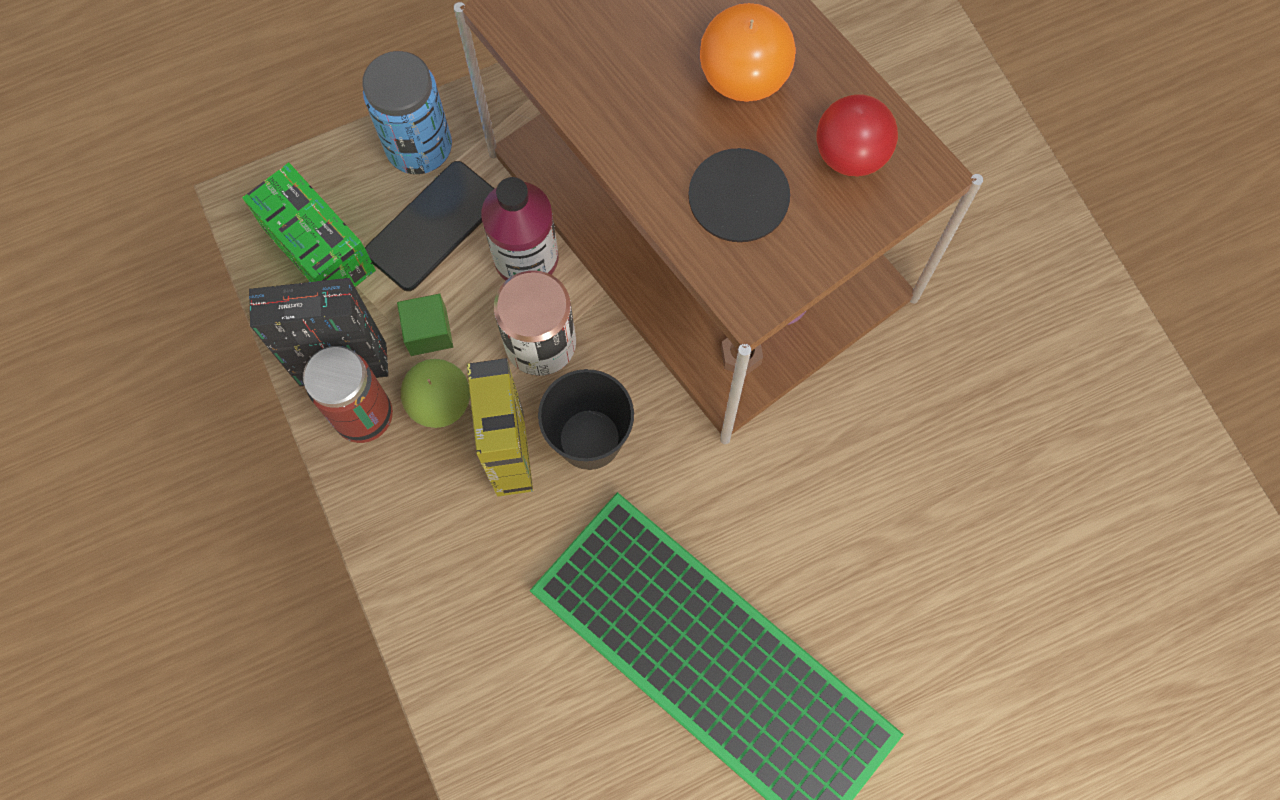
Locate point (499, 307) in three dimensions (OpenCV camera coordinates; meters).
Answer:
(-0.135, -0.089, 1.241)

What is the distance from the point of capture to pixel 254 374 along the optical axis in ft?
6.827

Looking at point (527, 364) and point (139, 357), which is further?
point (139, 357)

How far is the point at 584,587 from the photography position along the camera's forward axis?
49.37 inches

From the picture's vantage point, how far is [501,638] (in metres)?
1.257

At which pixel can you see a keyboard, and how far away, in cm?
[714, 661], 123.5 cm

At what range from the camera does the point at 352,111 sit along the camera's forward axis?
2222 mm

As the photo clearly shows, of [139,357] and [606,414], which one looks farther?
[139,357]

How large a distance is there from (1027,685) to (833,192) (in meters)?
0.516

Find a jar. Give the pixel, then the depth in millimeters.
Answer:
(348, 394), 1191 millimeters

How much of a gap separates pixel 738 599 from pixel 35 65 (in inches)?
67.18

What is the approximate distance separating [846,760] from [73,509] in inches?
53.35

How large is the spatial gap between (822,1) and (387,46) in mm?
1036

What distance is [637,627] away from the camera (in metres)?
1.245

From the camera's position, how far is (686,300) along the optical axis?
1.341m

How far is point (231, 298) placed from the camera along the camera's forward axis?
2.120 metres

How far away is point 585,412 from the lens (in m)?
1.320

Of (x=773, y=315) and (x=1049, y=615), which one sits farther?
(x=1049, y=615)

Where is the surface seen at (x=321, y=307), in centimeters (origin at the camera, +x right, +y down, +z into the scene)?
(-28.8, -8.4, 116.9)
